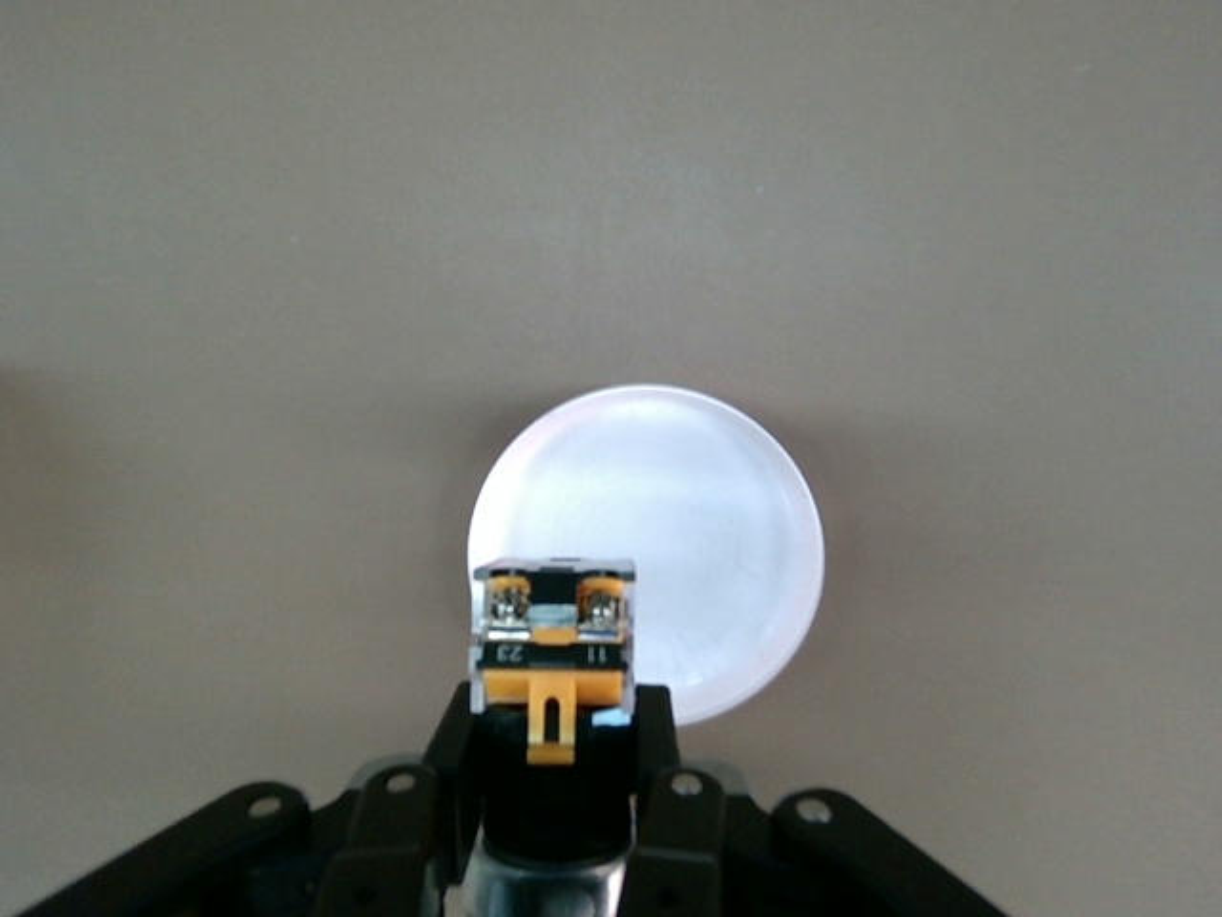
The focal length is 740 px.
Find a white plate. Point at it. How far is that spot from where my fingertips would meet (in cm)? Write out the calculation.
Where the fingertips would meet: pixel (567, 730), depth ≈ 16.4 cm
White plate: pixel (659, 476), depth ≈ 38.9 cm
Ahead = object depth − fingertip depth = 38.9 − 16.4 = 22.5 cm
Right of the fingertips ≈ 3.4 cm
Down from the fingertips ≈ -5.2 cm
Distance = √(ahead² + right² + down²) = √(22.5² + 3.4² + (-5.2)²) = 23.3 cm
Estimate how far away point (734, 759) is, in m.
0.419
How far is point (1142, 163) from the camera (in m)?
0.359
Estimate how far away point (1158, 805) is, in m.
0.411
